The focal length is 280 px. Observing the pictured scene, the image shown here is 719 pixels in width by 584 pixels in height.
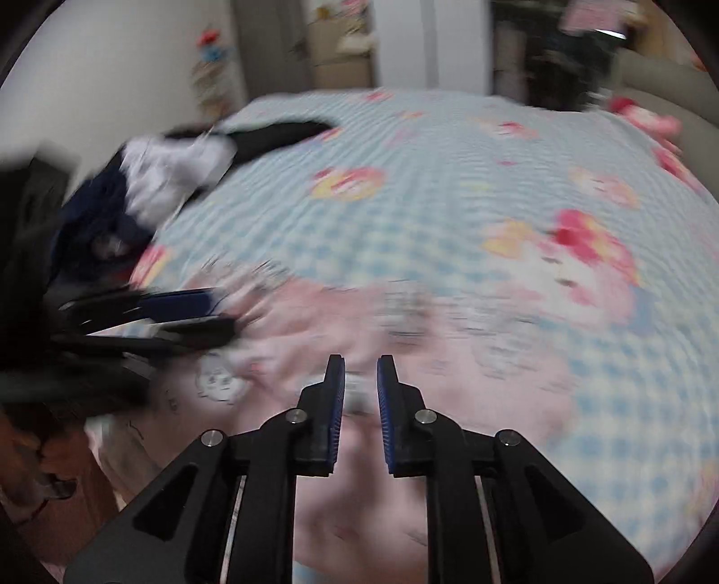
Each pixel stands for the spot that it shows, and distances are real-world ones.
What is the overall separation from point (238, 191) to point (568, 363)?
0.459 m

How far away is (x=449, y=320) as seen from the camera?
0.172 m

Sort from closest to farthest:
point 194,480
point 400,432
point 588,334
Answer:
point 194,480
point 400,432
point 588,334

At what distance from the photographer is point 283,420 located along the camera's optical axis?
7.4cm

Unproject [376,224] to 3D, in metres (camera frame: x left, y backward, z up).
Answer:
(-0.020, -0.277, 0.068)

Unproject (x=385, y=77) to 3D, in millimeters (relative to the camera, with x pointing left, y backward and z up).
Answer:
(-198, -1530, 1533)

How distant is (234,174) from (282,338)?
435 mm

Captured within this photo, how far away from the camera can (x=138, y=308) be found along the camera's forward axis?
0.442ft

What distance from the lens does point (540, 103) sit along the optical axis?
1273 millimetres

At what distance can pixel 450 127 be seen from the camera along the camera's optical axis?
1.893 ft

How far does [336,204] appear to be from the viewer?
30.9 centimetres

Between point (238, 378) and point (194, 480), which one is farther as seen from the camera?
point (238, 378)

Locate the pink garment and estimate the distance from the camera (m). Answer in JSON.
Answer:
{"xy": [360, 472], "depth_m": 0.117}

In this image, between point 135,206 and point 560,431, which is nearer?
point 560,431

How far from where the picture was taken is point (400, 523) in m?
0.095

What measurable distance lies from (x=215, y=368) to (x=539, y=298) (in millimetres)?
244

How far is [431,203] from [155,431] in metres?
0.345

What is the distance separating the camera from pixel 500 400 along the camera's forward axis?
0.124m
